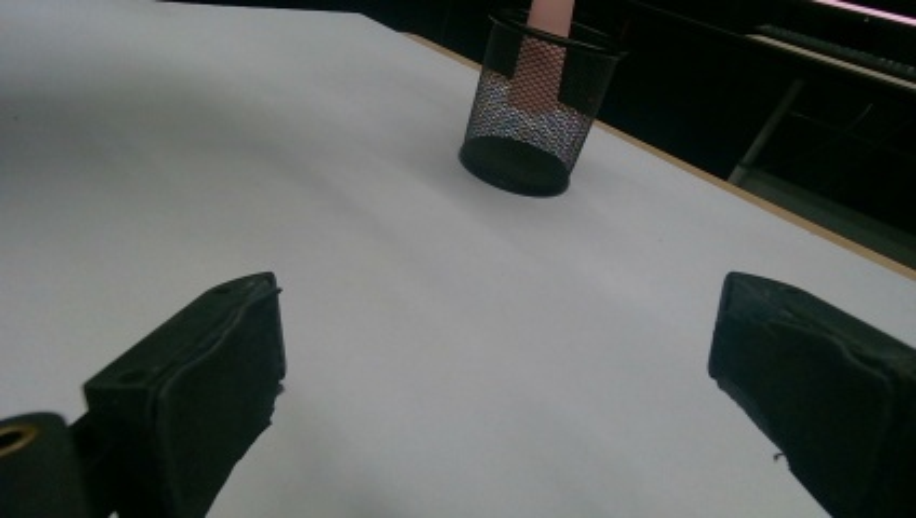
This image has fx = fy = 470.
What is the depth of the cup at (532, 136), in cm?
28.3
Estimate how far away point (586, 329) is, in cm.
21.9
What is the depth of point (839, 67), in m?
0.894
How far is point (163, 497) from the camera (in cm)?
5.7
